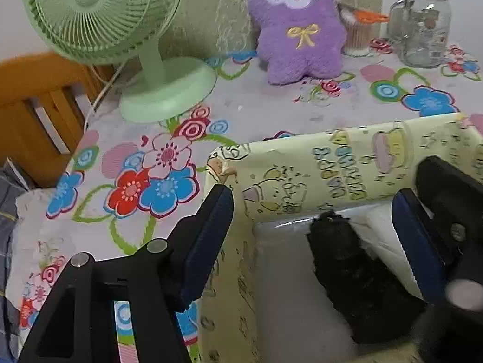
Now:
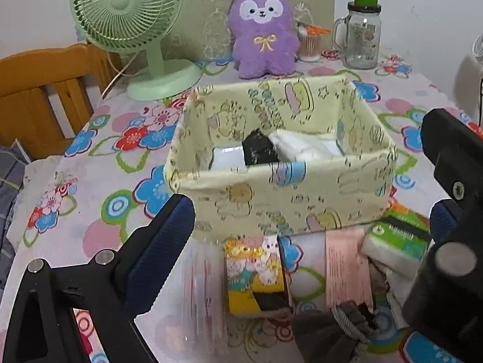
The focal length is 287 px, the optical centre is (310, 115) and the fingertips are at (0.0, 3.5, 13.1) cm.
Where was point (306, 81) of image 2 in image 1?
[406, 127]
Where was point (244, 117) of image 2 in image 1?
[304, 187]
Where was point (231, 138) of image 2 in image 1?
[281, 213]
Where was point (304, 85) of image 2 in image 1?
[403, 133]
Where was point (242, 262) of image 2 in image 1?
out of view
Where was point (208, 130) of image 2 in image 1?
[245, 206]
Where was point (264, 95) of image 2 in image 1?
[339, 153]
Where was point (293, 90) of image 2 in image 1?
[386, 142]
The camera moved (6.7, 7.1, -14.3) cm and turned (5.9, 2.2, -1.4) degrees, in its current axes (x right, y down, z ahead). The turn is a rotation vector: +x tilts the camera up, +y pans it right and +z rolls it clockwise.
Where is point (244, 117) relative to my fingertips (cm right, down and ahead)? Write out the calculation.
In image 1: (304, 187)
Lens distortion: small
Corrected for the turn = (304, 187) rotated by (-5.9, -2.2, 1.4) degrees = (290, 219)
Parallax in y = 219 - 117 = 102 px
Pixels from centre = 219 - 115 = 104 px
Depth = (focal length * move down - pixels from centre * move ahead) / parallax = (287 * 7.1 - 104 * (-14.3)) / 102 = (2037.7 - (-1487.2)) / 102 = 3524.9 / 102 = 34.6 cm
Right of the camera ~ -8.1 cm
Down from the camera ~ 0.3 cm
From the fingertips = (right, down, depth) - fingertips = (-8.1, 0.3, 34.6) - (0.0, 3.5, 13.1) = (-8.1, -3.2, 21.5) cm
Between the fingers? no
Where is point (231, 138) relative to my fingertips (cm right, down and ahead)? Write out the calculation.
In image 1: (281, 213)
Lens distortion: small
Corrected for the turn = (281, 213) rotated by (-5.9, -2.2, 1.4) degrees = (265, 247)
Parallax in y = 247 - 138 = 109 px
Pixels from centre = 247 - 115 = 132 px
Depth = (focal length * move down - pixels from centre * move ahead) / parallax = (287 * 7.1 - 132 * (-14.3)) / 109 = (2037.7 - (-1887.6)) / 109 = 3925.3 / 109 = 36.0 cm
Right of the camera ~ -10.2 cm
Down from the camera ~ 3.1 cm
From the fingertips = (right, down, depth) - fingertips = (-10.2, 3.1, 36.0) - (0.0, 3.5, 13.1) = (-10.2, -0.4, 22.9) cm
Between the fingers? no
